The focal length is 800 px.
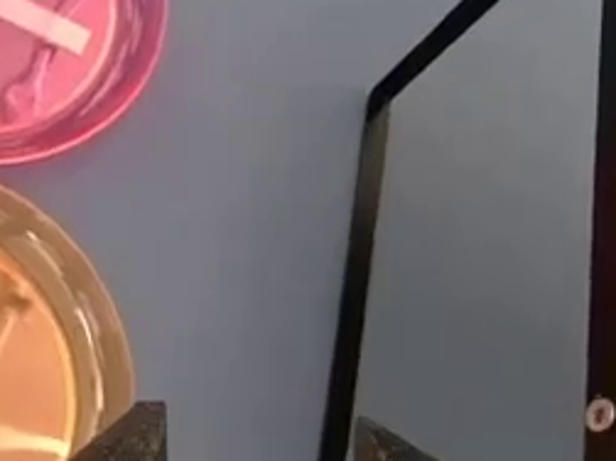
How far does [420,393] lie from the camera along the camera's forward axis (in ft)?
1.062

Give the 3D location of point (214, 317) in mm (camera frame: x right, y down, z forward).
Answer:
(-35, 32, 292)

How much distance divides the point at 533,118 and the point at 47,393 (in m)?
0.265

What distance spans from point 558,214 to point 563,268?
2.6cm

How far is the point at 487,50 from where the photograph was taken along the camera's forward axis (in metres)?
0.405

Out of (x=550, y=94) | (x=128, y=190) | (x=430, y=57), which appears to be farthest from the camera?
(x=550, y=94)

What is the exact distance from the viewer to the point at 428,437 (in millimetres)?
318

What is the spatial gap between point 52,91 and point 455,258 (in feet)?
0.592

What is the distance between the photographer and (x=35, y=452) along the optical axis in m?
0.244

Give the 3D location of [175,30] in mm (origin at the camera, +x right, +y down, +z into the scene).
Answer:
(-55, -81, 326)

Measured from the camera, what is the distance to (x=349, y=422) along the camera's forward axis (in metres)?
0.303

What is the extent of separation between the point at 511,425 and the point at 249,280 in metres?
0.126

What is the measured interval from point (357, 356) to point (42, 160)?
0.141m

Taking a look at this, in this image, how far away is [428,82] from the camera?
0.381m

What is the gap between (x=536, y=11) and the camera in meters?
0.431

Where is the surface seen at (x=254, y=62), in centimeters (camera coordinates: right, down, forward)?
(-2.4, -7.0, 33.9)

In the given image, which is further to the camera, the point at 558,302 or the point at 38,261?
the point at 558,302

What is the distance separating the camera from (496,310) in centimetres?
35.5

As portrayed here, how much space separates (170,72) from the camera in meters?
0.319

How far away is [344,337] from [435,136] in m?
0.108

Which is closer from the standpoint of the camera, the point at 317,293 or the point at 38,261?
the point at 38,261

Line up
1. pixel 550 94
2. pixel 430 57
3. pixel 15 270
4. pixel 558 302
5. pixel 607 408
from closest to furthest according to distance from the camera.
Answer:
pixel 607 408 → pixel 15 270 → pixel 430 57 → pixel 558 302 → pixel 550 94

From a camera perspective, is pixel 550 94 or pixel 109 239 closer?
pixel 109 239
